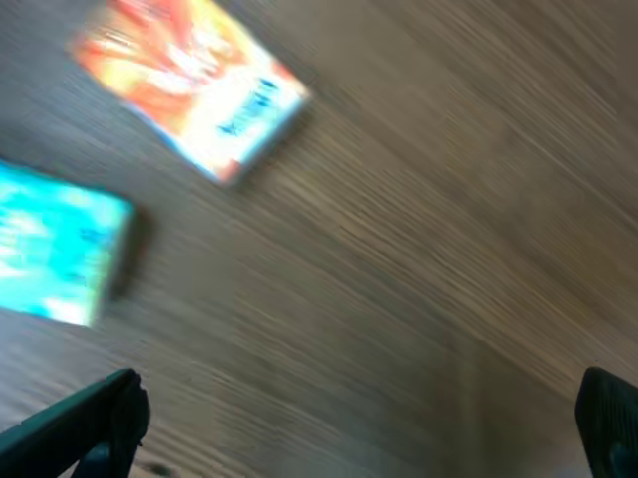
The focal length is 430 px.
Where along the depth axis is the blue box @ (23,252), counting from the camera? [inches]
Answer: Roughly 6.5 in
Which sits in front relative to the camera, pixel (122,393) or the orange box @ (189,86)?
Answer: Pixel (122,393)
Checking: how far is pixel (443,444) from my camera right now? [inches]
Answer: Roughly 9.2 in
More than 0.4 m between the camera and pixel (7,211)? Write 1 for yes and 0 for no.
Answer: 0
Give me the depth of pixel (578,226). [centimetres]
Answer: Roughly 23.1 cm
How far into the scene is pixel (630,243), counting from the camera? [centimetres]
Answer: Roughly 23.7 cm
